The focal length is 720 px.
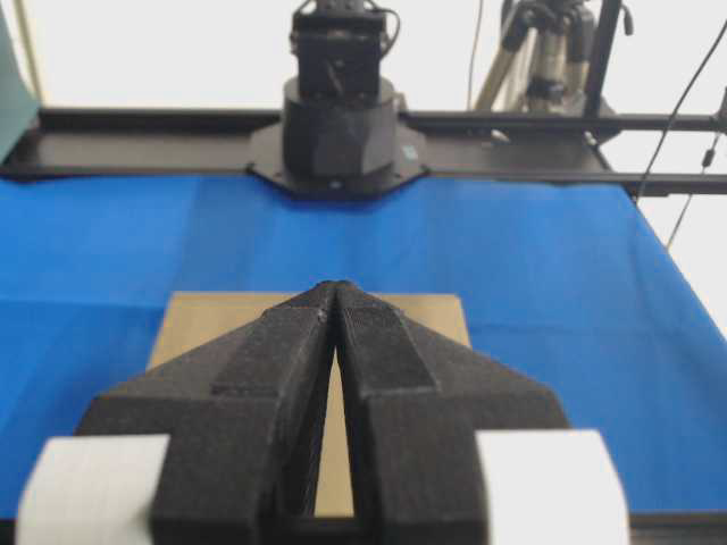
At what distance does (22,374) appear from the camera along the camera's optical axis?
19.84 inches

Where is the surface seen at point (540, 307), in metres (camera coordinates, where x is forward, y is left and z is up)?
(0.585, -0.154, -0.032)

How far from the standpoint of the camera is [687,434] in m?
0.461

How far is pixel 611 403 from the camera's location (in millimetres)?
487

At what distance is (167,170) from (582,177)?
1.512 ft

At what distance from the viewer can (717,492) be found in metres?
0.419

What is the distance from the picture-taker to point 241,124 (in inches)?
36.42

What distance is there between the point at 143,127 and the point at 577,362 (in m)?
0.637

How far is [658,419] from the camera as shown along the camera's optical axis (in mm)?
474

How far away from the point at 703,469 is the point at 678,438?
27 mm

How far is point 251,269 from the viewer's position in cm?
62.8

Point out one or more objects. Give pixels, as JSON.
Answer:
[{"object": "tripod", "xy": [545, 47]}, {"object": "box", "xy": [432, 317]}]

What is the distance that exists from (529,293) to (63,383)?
0.368 metres

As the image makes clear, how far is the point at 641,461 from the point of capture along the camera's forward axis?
0.440 meters

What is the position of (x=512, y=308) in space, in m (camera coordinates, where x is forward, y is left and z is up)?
(0.585, -0.131, -0.033)
